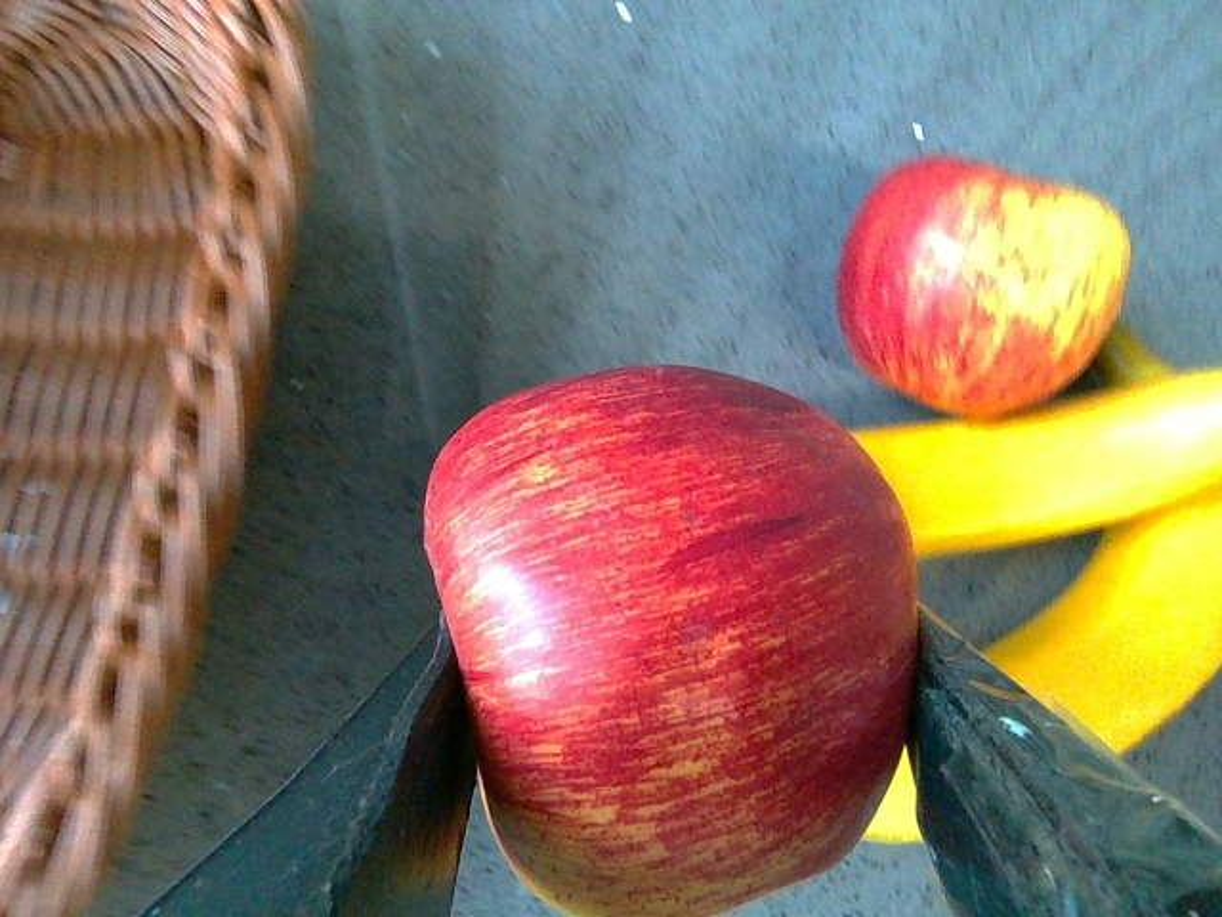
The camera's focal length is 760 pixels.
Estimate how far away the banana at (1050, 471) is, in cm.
21.4
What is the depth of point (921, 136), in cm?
27.7
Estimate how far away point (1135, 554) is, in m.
0.22
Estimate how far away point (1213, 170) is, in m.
0.29
